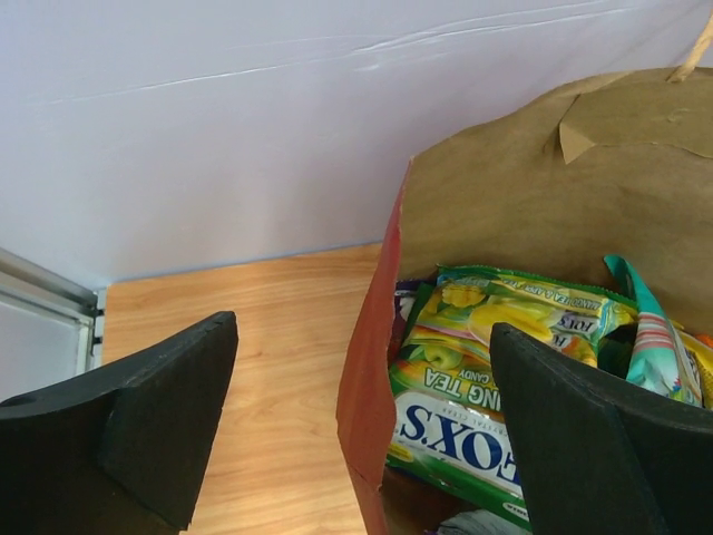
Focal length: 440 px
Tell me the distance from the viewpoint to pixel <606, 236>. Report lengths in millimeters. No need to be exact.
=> 280
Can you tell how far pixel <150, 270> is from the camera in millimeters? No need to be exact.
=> 431
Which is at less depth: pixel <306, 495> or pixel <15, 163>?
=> pixel <15, 163>
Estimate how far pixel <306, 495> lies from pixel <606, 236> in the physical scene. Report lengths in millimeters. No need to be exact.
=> 305
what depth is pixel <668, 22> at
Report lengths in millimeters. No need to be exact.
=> 231
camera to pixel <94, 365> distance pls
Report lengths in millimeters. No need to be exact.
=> 433
